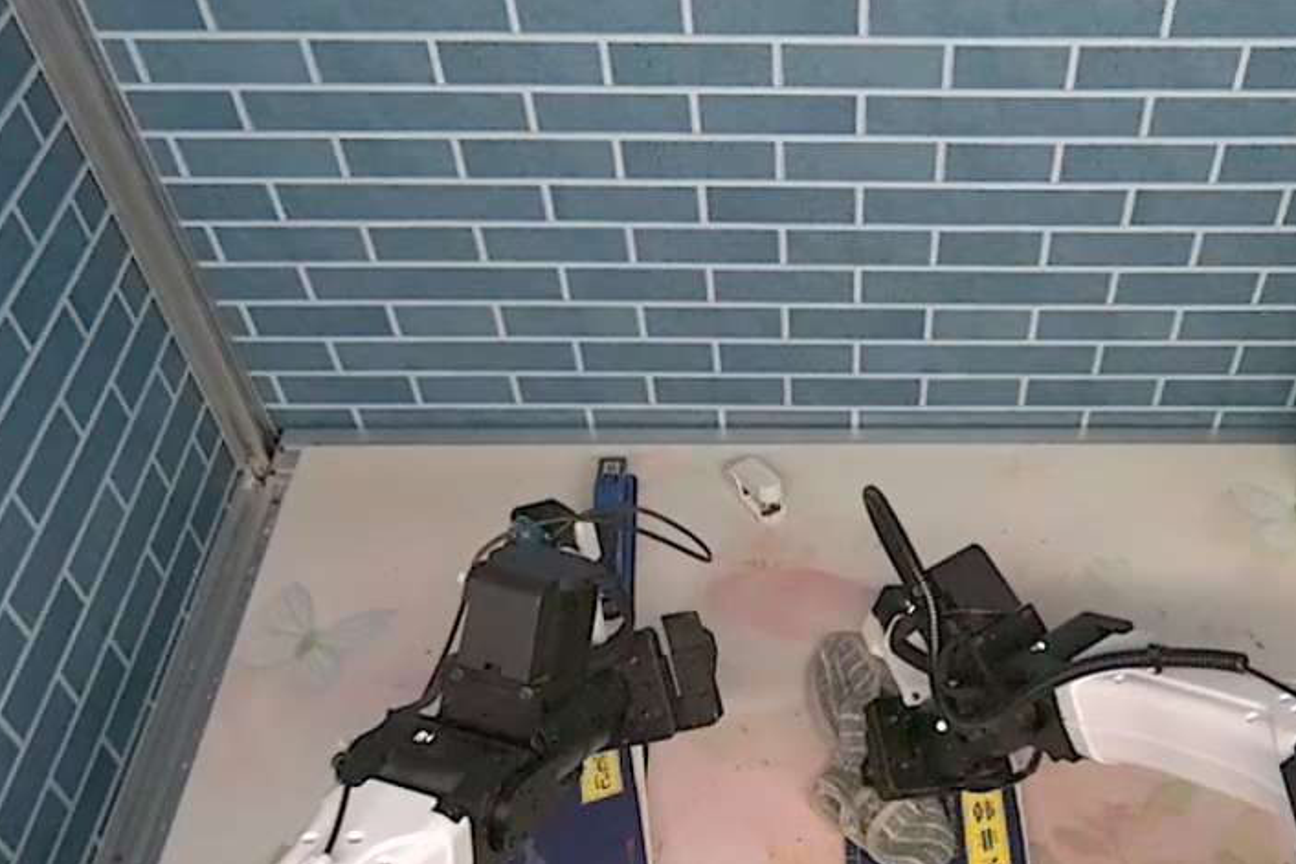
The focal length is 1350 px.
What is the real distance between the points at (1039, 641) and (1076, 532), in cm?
41.2
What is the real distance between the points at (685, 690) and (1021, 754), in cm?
19.7
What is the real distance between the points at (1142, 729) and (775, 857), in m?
0.375
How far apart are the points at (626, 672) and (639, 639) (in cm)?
2.1
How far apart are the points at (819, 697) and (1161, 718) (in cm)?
40.8
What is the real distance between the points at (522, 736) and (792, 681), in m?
0.415
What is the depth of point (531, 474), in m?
1.212
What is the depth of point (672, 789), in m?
1.004
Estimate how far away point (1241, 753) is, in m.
0.616
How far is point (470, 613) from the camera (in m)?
0.645
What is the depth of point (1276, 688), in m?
0.634
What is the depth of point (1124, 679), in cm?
70.1
